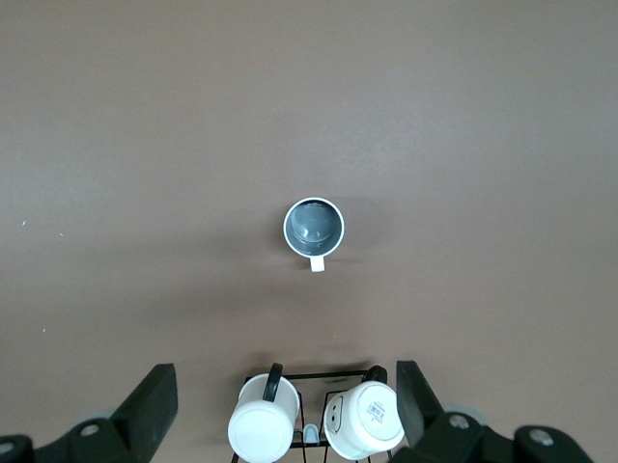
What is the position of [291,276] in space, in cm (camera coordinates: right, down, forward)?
(-3.4, 7.2, 62.0)

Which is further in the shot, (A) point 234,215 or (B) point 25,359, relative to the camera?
(B) point 25,359

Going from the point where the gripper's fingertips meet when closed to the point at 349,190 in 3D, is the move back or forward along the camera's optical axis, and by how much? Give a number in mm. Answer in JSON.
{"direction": "forward", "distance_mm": 434}

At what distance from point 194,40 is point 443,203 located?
46.3cm

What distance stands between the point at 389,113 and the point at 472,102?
0.129 metres

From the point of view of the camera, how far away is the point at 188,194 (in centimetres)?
60.3

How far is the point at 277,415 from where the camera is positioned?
1.601 feet

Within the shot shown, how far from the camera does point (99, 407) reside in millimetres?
659

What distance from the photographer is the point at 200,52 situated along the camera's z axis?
570 mm

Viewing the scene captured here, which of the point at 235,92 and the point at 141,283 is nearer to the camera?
the point at 235,92

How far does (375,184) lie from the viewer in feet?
1.952

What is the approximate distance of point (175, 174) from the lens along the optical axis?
598 millimetres

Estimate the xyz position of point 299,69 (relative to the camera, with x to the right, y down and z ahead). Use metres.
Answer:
(-0.018, -0.251, 0.571)

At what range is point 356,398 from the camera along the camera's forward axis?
504 mm

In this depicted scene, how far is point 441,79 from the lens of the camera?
1.868ft

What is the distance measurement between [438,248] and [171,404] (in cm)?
53.3

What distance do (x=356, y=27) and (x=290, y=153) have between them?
0.214 metres

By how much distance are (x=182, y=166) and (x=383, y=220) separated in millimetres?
335

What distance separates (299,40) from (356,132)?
0.163 metres

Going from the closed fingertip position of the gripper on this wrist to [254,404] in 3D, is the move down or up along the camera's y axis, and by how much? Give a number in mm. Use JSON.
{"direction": "down", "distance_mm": 168}

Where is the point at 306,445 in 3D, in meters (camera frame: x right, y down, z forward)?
(-0.007, 0.312, 0.544)

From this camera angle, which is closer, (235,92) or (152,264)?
(235,92)

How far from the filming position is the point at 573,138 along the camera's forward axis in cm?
57.8

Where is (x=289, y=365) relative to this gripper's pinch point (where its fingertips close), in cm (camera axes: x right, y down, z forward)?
(-2.7, 16.8, 47.8)

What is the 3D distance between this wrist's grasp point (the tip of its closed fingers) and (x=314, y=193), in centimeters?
45.3
